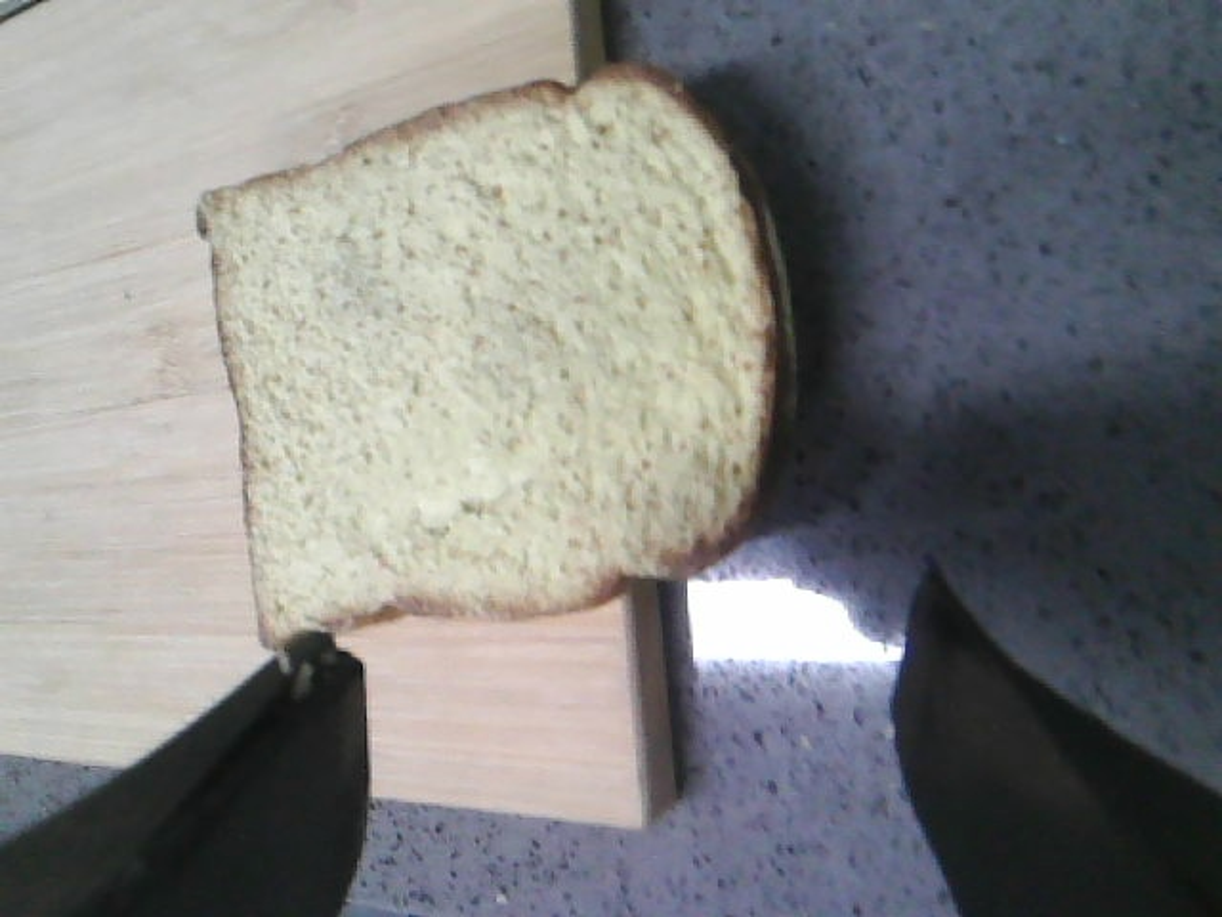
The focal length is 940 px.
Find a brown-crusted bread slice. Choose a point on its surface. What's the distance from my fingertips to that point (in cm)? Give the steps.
Where the fingertips would meet: pixel (629, 694), depth ≈ 11.7 cm
Brown-crusted bread slice: pixel (499, 316), depth ≈ 20.4 cm
Forward = object depth - fingertip depth = 20.4 - 11.7 = 8.7 cm
Right of the fingertips ≈ -2.6 cm
Down from the fingertips ≈ -5.8 cm
Distance = √(forward² + right² + down²) = √(8.7² + (-2.6)² + (-5.8)²) = 10.8 cm
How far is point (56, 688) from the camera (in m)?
0.302
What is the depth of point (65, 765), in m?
0.325
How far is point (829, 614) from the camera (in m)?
0.204
